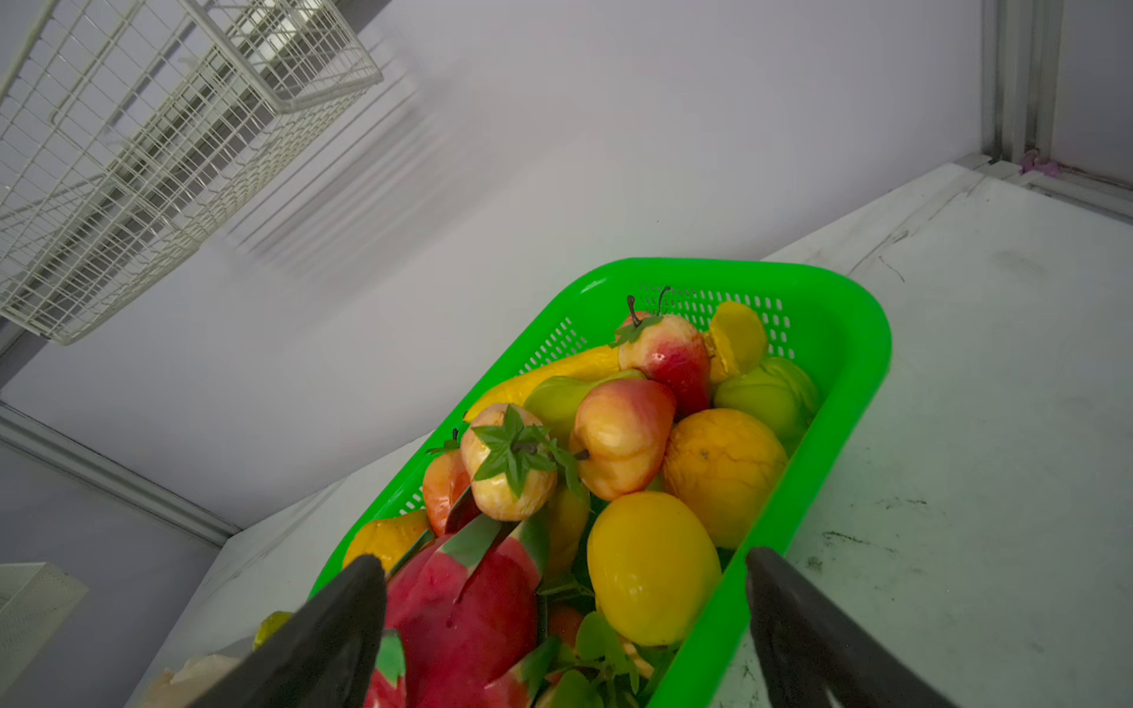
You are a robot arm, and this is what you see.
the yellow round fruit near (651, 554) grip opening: 5 centimetres
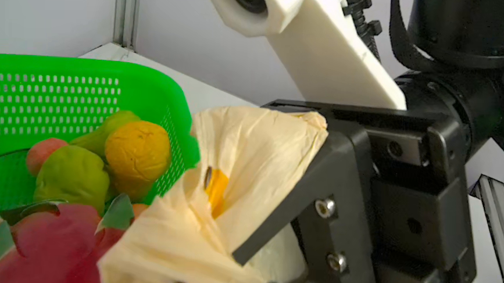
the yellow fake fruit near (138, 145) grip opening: 6 centimetres
